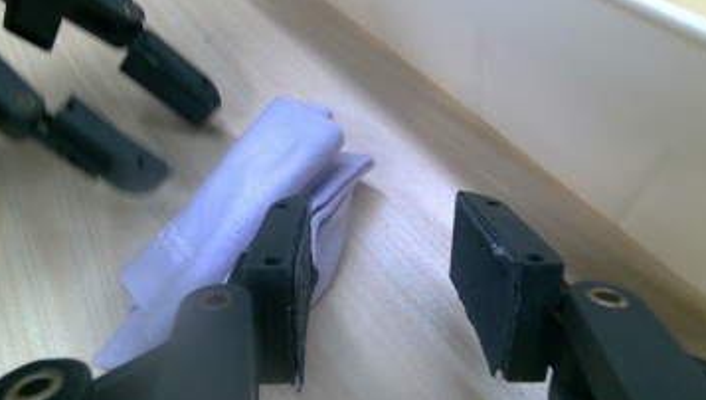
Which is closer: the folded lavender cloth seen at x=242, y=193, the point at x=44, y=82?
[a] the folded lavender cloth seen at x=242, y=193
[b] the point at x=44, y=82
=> a
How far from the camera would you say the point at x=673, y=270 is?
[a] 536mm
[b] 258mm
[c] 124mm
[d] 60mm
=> c
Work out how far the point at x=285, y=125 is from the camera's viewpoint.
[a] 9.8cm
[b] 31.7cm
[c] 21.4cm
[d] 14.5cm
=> d
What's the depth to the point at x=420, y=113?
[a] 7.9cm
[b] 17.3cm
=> b
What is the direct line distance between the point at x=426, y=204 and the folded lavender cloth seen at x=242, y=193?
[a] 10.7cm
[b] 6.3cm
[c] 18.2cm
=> b
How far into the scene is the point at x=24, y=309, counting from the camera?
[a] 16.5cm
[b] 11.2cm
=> a
